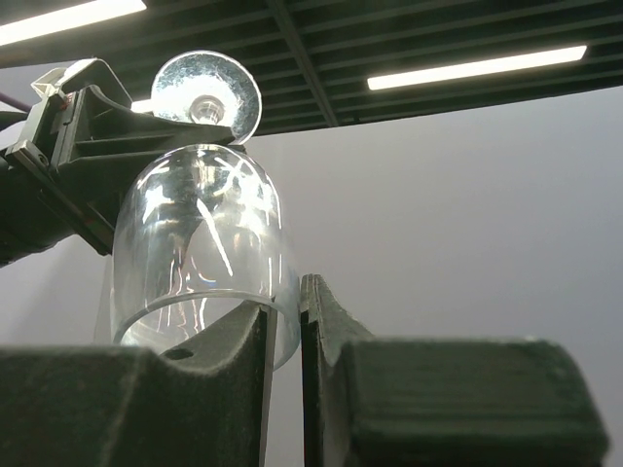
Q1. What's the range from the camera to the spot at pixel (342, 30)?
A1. ~2.070 m.

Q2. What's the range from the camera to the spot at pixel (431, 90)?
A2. ~2.511 m.

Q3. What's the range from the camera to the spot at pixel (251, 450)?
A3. ~0.079 m.

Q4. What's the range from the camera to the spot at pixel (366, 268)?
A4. ~0.683 m.

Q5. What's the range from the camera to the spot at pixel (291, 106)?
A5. ~2.688 m.

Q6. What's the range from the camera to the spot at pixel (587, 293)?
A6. ~0.573 m.

